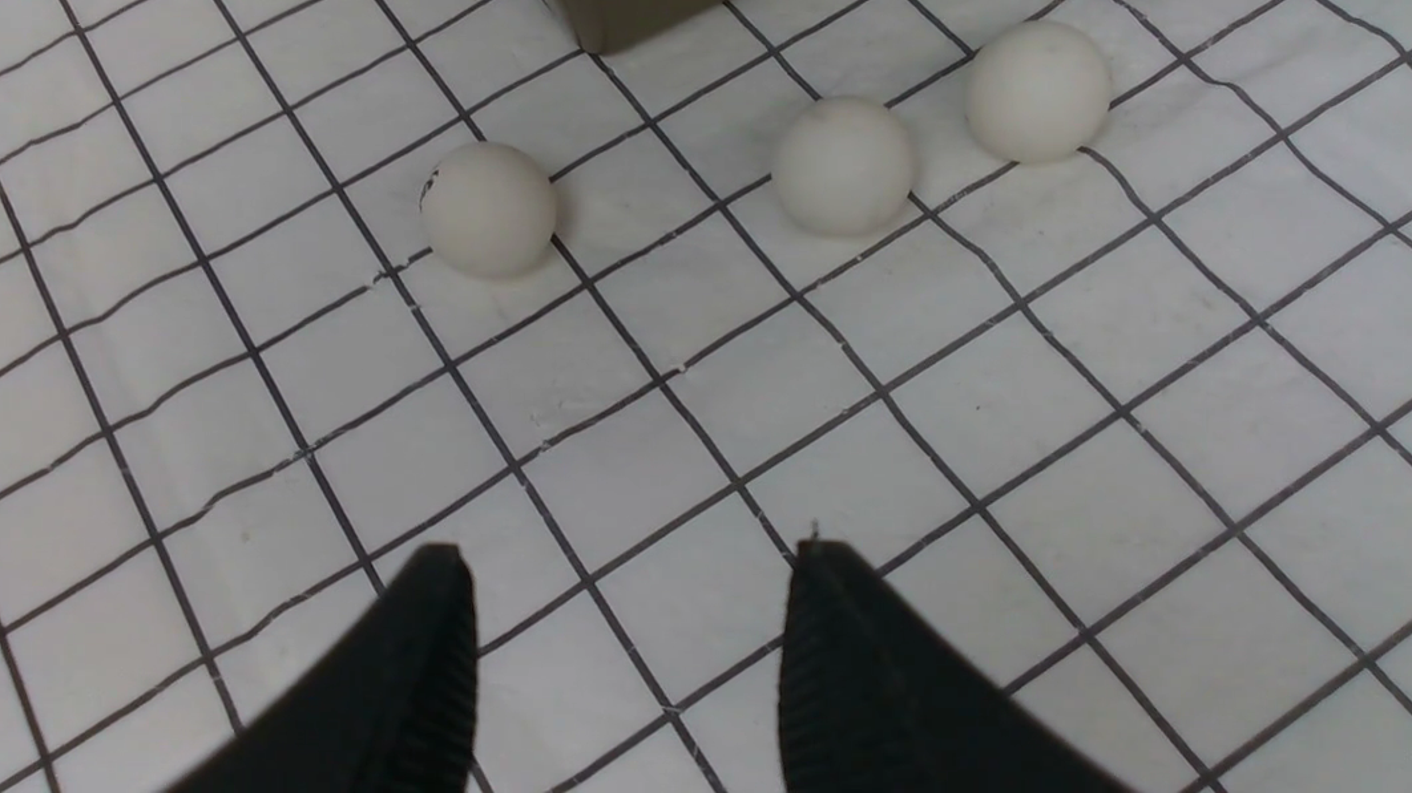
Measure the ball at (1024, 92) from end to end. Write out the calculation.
True span ≈ 4.0 cm
Endpoints: (967, 92), (1113, 92)
Apparent span = 1113 - 967 = 146 px
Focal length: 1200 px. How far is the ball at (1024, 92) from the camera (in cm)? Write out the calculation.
Distance from the camera = focal length × true span / apparent span = 1200 × 4.0 / 146 = 32.9 cm
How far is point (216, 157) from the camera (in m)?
0.397
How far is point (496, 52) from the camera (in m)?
0.405
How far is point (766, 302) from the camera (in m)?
0.349
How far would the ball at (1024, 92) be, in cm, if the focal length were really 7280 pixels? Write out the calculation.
Distance from the camera = focal length × true span / apparent span = 7280 × 4.0 / 146 = 199.5 cm
